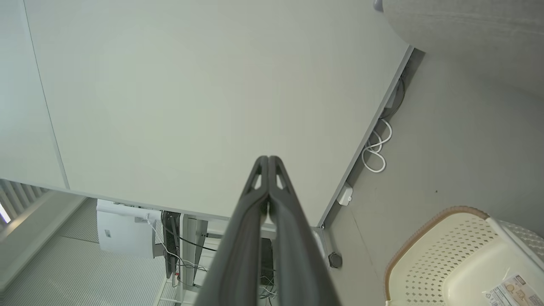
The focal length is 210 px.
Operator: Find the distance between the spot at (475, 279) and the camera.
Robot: 39.2 centimeters
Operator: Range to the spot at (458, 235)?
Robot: 37.1 centimeters
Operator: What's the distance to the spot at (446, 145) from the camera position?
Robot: 52.8 centimeters
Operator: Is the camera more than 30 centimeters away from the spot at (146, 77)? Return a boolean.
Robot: True
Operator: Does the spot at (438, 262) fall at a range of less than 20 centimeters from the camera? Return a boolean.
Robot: False
